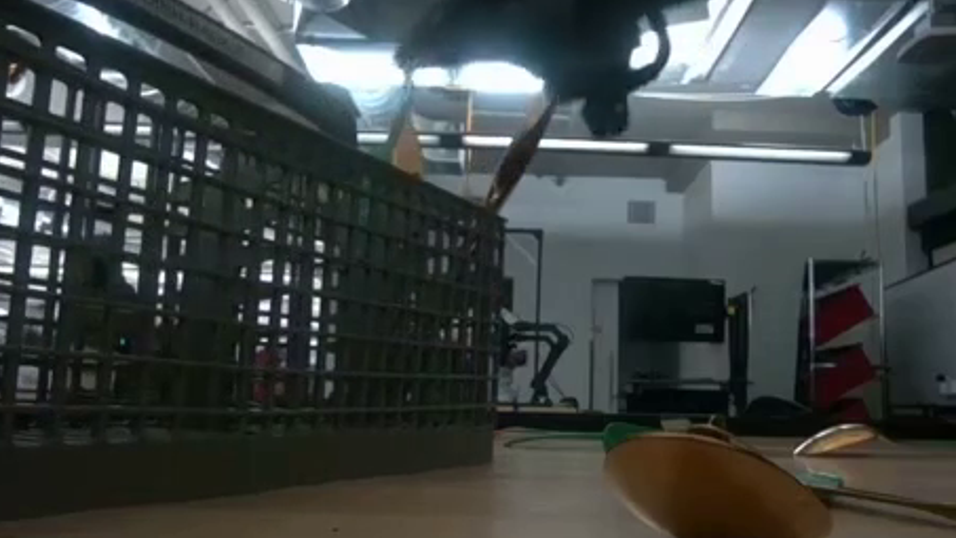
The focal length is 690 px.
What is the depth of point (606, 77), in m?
0.300
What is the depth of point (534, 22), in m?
0.287
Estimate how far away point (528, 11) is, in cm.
29.0
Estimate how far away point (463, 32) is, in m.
0.375
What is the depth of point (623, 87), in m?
0.315
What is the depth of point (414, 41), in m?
0.370
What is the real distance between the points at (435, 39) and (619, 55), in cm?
11.1
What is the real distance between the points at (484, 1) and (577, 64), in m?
0.069
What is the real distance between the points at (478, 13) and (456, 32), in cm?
3.6
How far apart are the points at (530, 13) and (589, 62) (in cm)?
3.2
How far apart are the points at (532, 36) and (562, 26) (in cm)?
1.5
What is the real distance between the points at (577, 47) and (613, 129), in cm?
10.4
